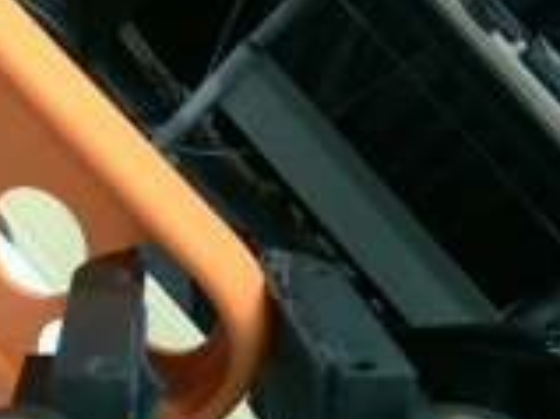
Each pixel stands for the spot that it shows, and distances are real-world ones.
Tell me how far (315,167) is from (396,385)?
1549 mm

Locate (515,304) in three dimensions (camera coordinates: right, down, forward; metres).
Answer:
(0.518, 0.219, 1.836)

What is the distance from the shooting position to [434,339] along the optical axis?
1.880ft

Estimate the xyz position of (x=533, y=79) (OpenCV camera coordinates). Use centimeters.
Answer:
(35.6, -18.5, 121.0)

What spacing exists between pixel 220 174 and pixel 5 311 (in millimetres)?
1843

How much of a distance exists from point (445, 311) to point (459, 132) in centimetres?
38.2

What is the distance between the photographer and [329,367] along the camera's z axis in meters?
0.07

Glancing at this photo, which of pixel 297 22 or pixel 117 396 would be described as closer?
pixel 117 396

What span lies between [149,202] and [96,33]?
1668 millimetres

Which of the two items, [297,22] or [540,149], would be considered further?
[297,22]

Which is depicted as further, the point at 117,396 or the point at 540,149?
the point at 540,149

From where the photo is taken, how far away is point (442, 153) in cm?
175.6

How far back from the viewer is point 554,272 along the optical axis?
180.4 centimetres

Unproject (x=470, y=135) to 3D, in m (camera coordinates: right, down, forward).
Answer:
(0.383, -0.150, 1.712)

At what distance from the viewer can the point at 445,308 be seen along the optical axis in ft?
5.32

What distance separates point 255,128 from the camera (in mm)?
1636

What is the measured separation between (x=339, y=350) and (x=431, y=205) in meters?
1.76

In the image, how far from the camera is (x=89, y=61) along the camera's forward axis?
1684 millimetres

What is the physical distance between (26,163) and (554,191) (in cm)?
89.0

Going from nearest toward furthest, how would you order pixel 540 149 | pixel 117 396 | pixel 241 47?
pixel 117 396 → pixel 540 149 → pixel 241 47

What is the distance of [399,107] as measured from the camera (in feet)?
5.65

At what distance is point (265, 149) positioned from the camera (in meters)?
1.64

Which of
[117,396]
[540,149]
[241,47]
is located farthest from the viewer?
[241,47]
